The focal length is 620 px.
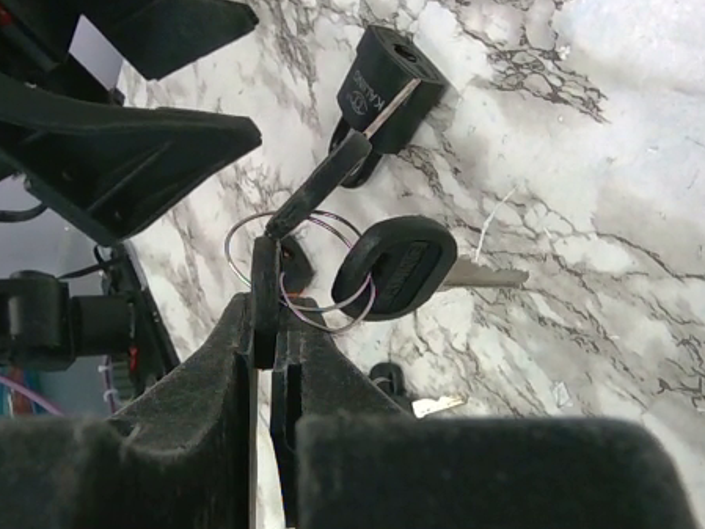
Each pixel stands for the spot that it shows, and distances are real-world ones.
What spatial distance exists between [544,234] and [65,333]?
0.481 meters

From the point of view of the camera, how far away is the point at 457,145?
31.6 cm

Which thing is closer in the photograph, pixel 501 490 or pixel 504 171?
pixel 501 490

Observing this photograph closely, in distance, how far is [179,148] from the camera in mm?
250

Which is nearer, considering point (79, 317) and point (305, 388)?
point (305, 388)

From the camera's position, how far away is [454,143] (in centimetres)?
31.6

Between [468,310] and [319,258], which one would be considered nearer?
[468,310]

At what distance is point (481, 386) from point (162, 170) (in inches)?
7.08

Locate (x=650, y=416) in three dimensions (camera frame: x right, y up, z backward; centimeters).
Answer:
(11.2, -5.7, -24.6)

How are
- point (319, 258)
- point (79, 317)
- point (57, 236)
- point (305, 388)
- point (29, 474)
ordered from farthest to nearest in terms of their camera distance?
point (57, 236), point (79, 317), point (319, 258), point (305, 388), point (29, 474)

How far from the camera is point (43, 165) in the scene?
23.6 cm

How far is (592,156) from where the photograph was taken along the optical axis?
262 millimetres

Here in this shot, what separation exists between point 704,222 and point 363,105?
17.1 cm

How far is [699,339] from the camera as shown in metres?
0.232

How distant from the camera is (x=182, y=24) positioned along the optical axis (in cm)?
30.9

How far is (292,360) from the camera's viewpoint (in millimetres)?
99

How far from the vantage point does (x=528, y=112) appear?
0.284m

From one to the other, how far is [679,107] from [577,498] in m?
0.241

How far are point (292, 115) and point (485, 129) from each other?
168 millimetres

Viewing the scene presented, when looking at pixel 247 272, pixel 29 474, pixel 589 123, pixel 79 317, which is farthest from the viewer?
pixel 79 317

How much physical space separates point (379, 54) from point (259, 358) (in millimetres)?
245

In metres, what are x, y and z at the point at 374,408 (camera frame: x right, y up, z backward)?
(0.003, -0.018, -0.080)

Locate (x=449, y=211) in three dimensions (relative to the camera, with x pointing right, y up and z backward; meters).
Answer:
(0.049, 0.028, -0.320)
